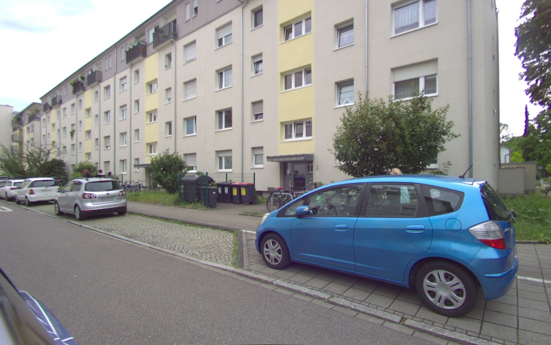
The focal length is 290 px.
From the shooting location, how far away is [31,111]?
5846 cm

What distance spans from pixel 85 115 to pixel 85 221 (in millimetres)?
31970

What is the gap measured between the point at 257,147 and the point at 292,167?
8.73 feet

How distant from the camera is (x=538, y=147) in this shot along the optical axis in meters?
60.0

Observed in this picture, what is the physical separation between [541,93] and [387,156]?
18453mm

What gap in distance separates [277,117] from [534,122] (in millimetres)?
77490

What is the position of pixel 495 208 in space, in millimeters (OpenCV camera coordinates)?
(2371, 373, 3025)

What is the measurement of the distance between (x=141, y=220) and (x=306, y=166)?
10.6 metres

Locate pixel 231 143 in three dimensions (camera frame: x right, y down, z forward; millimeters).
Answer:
(-2601, -1786, 18613)

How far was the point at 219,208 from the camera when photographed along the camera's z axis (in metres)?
13.2

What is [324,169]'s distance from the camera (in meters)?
14.2

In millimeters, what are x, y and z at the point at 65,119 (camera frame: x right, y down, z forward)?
(-29931, -7350, 41699)

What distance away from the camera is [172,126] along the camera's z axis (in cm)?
2331

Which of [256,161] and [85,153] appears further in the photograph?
[85,153]

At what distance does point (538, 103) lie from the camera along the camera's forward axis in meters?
18.9

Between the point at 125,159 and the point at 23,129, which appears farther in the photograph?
the point at 23,129

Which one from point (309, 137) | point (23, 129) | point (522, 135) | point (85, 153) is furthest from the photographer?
point (522, 135)

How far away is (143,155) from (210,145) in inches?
393

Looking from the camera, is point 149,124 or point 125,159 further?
point 125,159

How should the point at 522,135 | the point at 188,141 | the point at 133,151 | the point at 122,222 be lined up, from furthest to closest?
the point at 522,135, the point at 133,151, the point at 188,141, the point at 122,222

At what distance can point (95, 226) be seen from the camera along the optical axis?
31.0 feet

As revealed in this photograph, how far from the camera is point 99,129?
33.3 metres

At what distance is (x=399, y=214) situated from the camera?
4327mm
